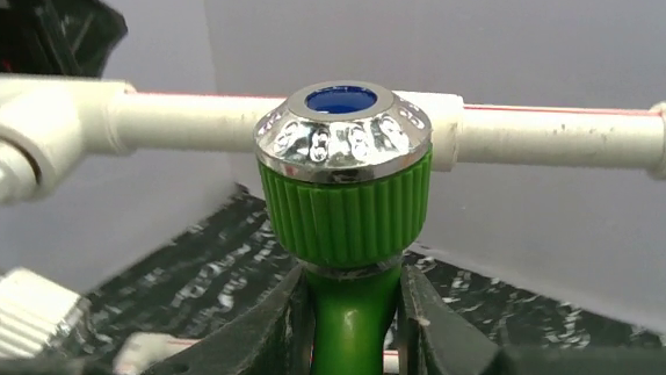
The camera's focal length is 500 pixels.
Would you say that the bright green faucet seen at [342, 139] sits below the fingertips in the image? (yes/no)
no
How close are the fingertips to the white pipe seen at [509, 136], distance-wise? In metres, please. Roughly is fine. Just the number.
0.10
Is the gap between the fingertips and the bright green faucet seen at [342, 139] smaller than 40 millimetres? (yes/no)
no
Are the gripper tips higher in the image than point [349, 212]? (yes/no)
no
